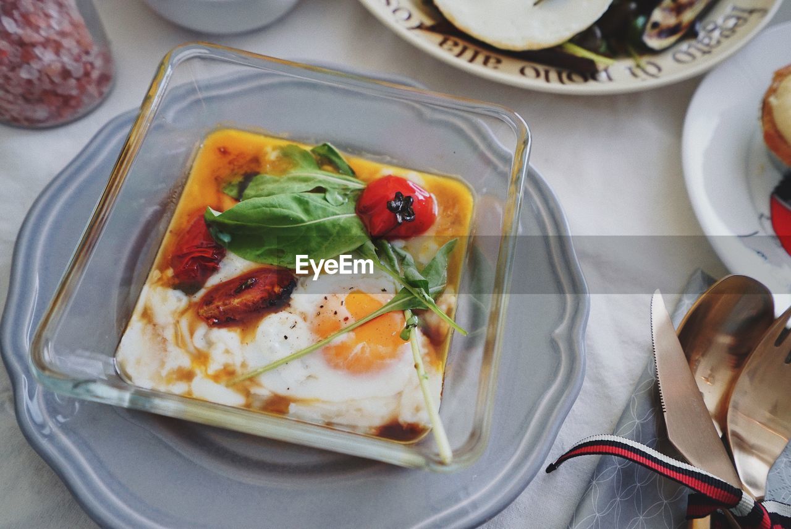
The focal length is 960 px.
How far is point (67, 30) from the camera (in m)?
0.417
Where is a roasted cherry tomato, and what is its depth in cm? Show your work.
Pixel: (246, 296)
Endpoints: (198, 314), (293, 277)
Apparent span = sqrt((293 - 198)**2 + (314 - 277)**2) = 102 px
True span ~ 4.1 cm
Depth = focal length * true span / apparent span = 960 * 4.1 / 102 = 38.6 cm
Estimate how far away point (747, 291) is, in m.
0.402
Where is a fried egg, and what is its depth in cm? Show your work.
Pixel: (301, 383)
Endpoints: (123, 336), (439, 369)
Apparent span = sqrt((439 - 123)**2 + (369 - 336)**2) = 318 px
True span ~ 12.6 cm
Depth = focal length * true span / apparent span = 960 * 12.6 / 318 = 38.0 cm
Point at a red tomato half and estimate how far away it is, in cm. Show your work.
Pixel: (194, 256)
Endpoints: (188, 293), (202, 211)
Apparent span = sqrt((202 - 188)**2 + (293 - 211)**2) = 83 px
True span ~ 3.4 cm
Depth = focal length * true span / apparent span = 960 * 3.4 / 83 = 39.3 cm
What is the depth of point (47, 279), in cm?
38.7
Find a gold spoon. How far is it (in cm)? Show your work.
Pixel: (723, 337)
Endpoints: (717, 432), (741, 276)
Apparent span = sqrt((741 - 717)**2 + (432 - 276)**2) = 158 px
True span ~ 6.7 cm
Depth = focal length * true span / apparent span = 960 * 6.7 / 158 = 40.7 cm
